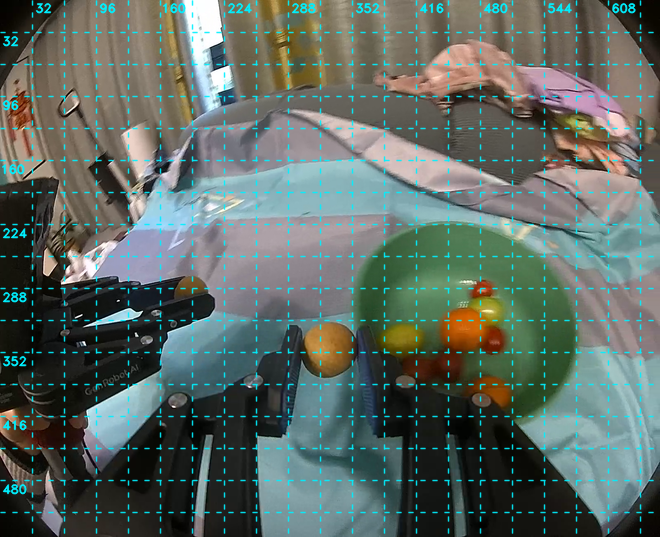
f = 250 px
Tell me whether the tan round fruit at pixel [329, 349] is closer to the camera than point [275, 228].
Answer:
yes
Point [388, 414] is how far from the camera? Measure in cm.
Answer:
6.5
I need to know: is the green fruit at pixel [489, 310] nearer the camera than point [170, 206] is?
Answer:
yes
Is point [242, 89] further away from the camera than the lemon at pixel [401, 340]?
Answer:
yes
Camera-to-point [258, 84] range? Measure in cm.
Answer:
82.8
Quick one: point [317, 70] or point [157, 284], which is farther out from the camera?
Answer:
point [317, 70]
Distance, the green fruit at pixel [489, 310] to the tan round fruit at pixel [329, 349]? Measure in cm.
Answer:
19.0
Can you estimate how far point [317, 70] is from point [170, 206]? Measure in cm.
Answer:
77.4
